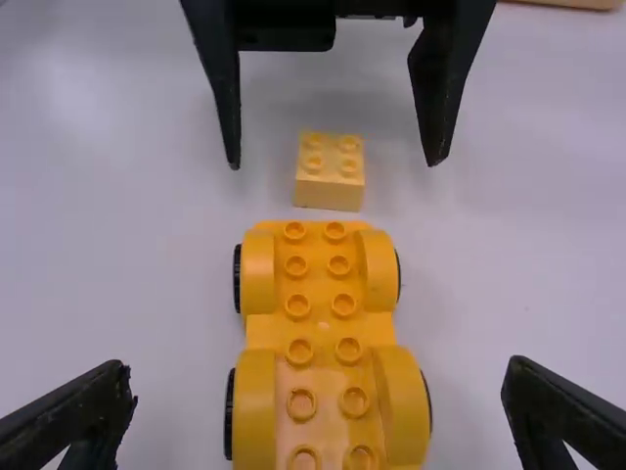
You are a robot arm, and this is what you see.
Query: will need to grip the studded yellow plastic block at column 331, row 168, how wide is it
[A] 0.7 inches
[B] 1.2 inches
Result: [B] 1.2 inches
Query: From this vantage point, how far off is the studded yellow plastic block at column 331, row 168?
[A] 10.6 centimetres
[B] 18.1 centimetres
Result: [B] 18.1 centimetres
